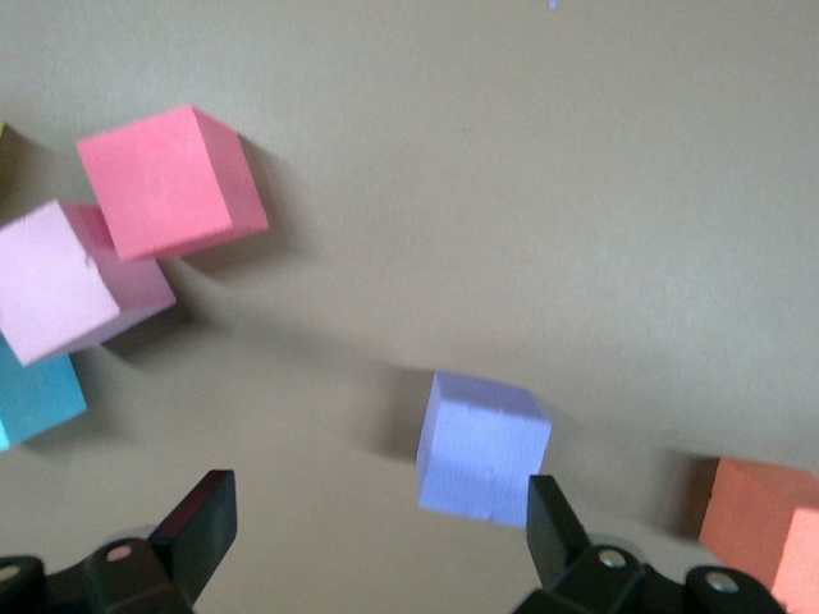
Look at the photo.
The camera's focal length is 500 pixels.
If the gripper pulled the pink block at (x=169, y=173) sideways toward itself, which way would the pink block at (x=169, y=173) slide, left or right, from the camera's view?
right
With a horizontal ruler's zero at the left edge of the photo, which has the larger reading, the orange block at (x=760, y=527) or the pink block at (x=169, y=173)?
the orange block
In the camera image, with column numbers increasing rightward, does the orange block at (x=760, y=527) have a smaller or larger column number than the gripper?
larger
